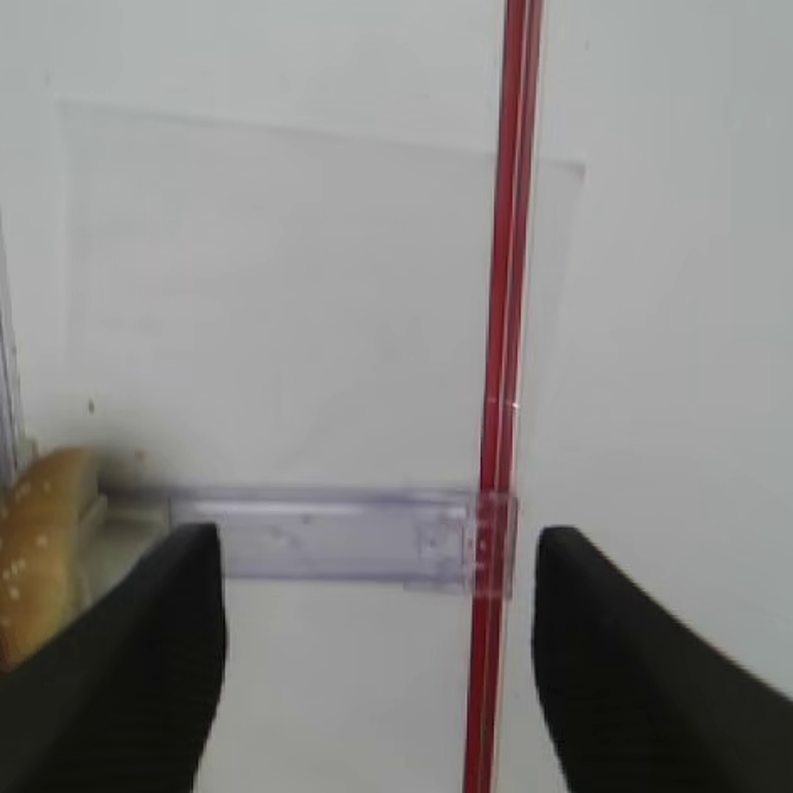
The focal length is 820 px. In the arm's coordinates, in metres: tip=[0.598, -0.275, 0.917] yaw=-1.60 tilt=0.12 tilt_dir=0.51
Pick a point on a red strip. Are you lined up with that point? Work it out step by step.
Red strip: pixel (498, 409)
Where the gripper would land: (406, 343)
Gap right in the picture: about 0.030 m
Gap up in the picture: about -0.022 m
Picture right, in the arm's axes = (cos(yaw), sin(yaw)) = (cos(-1.60), sin(-1.60)) = (-0.029, -1.000)
Picture up, in the arm's axes = (-sin(yaw), cos(yaw)) = (1.000, -0.029)
Move = gap right * picture right + gap up * picture up = 0.030 * (-0.029, -1.000) + (-0.022) * (1.000, -0.029) = (-0.023, -0.029) m
New position = tip + move = (0.598, -0.275) + (-0.023, -0.029) = (0.575, -0.304) m
Length of the move = sqrt((-0.023)^2 + (-0.029)^2) = 0.037 m
Lined up (within 0.02 m)? 0.037 >= 0.02, so no
